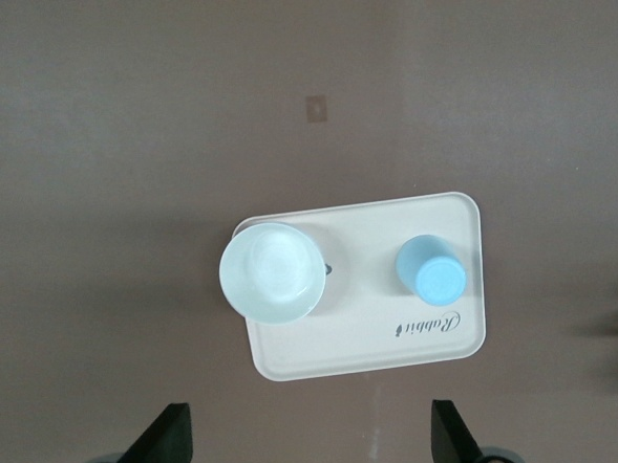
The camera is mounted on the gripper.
[INFO] the light blue cup located at [430, 269] L/R: right
[INFO] gripper advance to level with the light blue cup located at [430, 269] (centimetres): 26.5
[INFO] EE-frame vertical error the light blue cup located at [430, 269] (centimetres; count up as positive): 2.5
